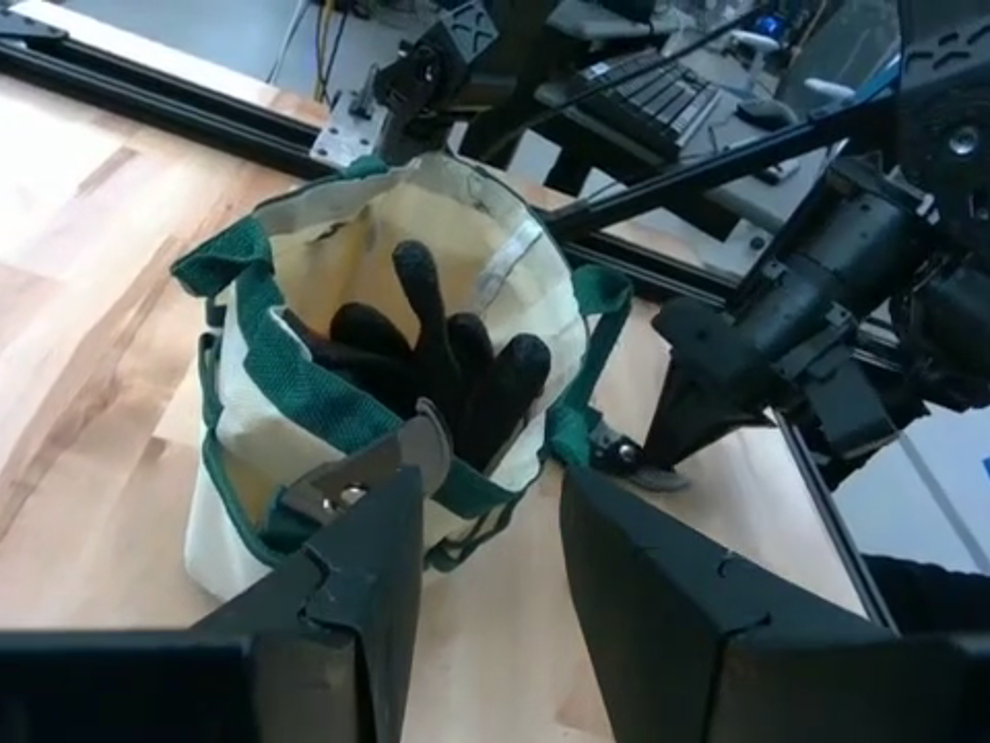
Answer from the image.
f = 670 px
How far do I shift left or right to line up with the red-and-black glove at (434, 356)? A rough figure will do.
11 millimetres to the left
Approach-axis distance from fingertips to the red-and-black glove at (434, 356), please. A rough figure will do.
146 millimetres
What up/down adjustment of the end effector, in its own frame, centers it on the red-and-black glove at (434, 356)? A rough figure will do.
24 millimetres down
